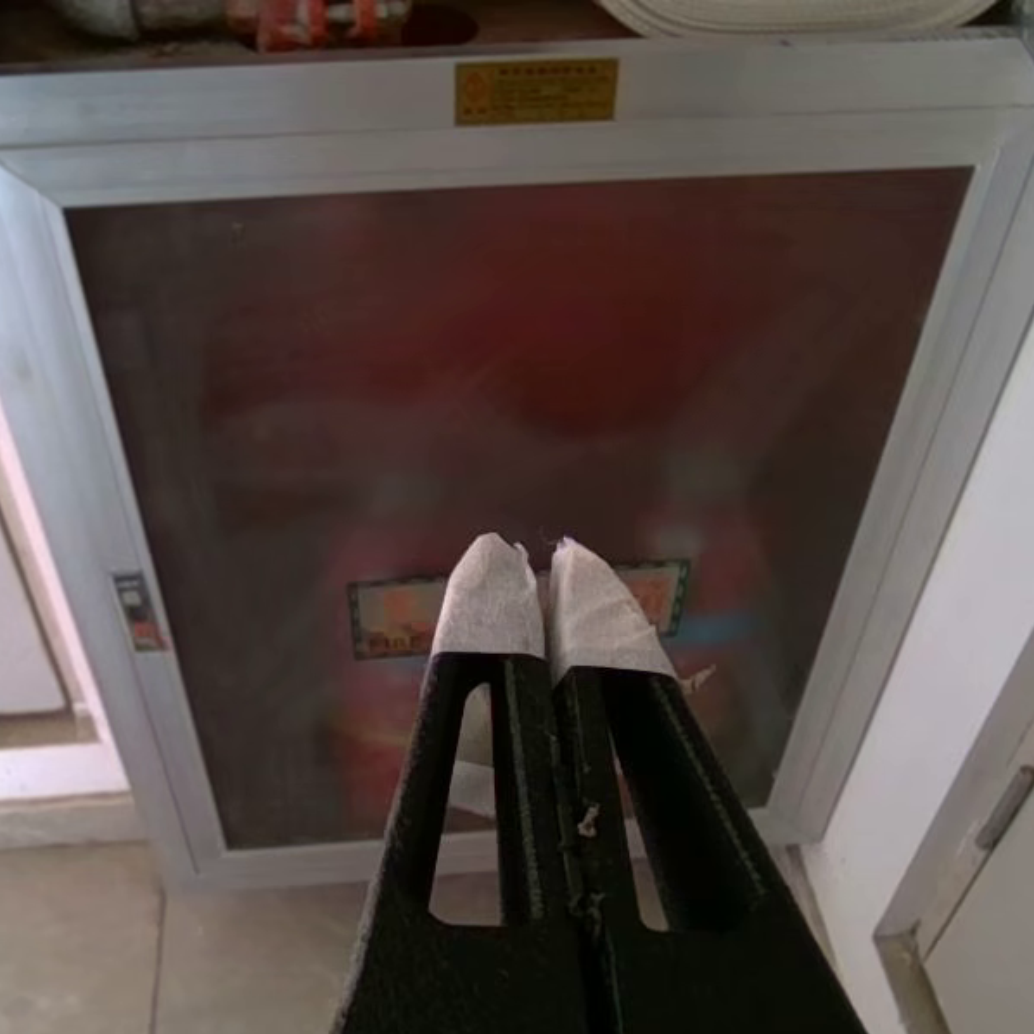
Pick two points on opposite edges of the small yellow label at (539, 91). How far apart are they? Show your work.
Actual size ≈ 9.1 cm
Edge pixels: (454, 94), (615, 89)
Size in pixels = √((615 − 454)² + (94 − 89)²) = 161 px
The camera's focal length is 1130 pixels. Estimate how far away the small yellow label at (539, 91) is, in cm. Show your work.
Distance from the camera = focal length × actual size / size in pixels = 1130 × 9.1 / 161 = 63.9 cm
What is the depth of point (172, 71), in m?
0.610
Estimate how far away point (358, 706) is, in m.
1.007
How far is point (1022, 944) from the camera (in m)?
0.899
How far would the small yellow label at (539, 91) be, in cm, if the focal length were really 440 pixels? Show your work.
Distance from the camera = focal length × actual size / size in pixels = 440 × 9.1 / 161 = 24.9 cm
